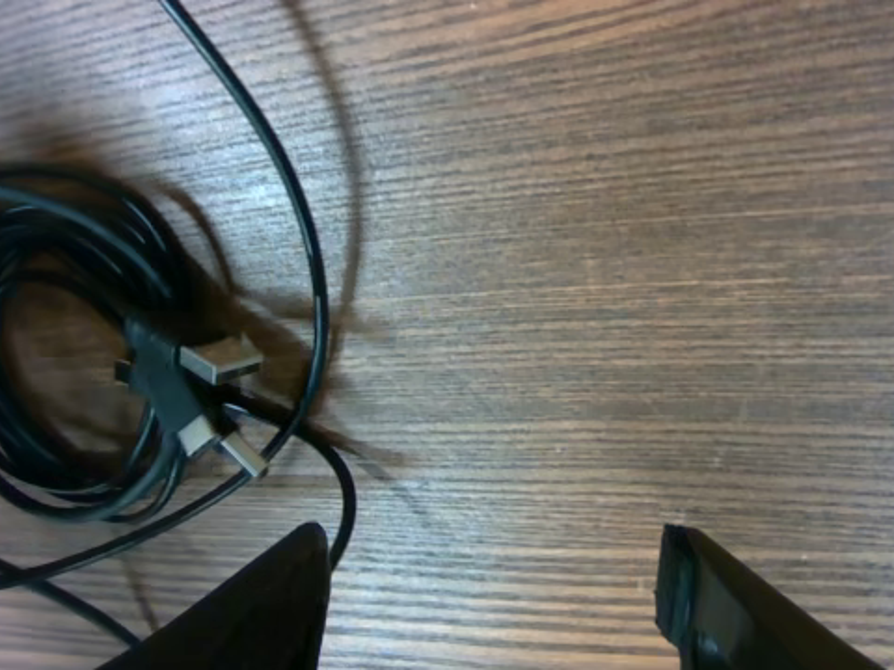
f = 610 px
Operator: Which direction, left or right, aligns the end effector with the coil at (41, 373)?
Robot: left
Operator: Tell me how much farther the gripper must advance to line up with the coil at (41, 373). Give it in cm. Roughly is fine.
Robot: 9 centimeters
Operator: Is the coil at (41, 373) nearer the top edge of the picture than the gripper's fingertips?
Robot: yes
